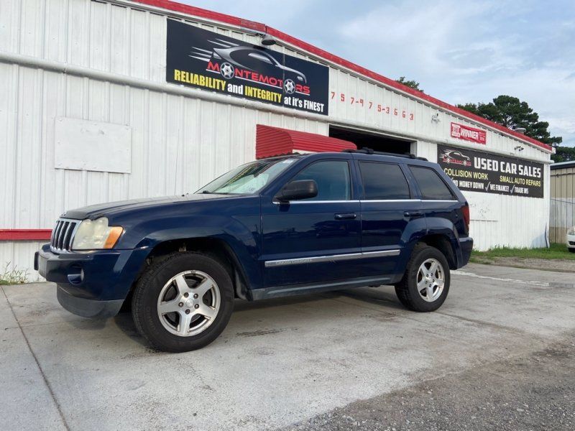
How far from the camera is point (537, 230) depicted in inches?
682

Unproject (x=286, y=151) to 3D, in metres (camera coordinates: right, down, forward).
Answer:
(-0.02, -1.29, 8.76)

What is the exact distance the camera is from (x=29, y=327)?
451 centimetres

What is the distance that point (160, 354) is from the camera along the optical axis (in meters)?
3.71

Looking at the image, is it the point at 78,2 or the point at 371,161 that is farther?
the point at 78,2

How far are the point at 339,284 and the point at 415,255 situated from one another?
46.4 inches

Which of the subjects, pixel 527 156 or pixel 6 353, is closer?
pixel 6 353

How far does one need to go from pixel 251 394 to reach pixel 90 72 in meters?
6.57

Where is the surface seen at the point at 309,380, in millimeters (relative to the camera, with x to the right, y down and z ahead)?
(163, 1225, 3236)

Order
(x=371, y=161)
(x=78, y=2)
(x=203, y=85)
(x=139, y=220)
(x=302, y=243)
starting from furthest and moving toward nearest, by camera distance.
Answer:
1. (x=203, y=85)
2. (x=78, y=2)
3. (x=371, y=161)
4. (x=302, y=243)
5. (x=139, y=220)

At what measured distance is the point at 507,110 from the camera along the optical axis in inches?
2110

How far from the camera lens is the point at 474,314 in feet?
17.9

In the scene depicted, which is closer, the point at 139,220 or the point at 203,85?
the point at 139,220

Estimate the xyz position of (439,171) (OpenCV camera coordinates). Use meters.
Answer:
(2.03, -0.59, 5.84)

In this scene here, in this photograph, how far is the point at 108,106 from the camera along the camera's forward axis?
7691 millimetres

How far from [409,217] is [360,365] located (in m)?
2.16

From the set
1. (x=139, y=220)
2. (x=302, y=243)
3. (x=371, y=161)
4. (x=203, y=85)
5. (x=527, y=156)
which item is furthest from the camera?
(x=527, y=156)

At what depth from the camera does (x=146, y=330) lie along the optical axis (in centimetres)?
353

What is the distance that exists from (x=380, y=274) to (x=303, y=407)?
2385 millimetres

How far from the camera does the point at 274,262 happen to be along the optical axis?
4.11 metres

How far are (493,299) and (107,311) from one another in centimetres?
541

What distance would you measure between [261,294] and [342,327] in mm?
1085

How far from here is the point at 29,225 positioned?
698 centimetres
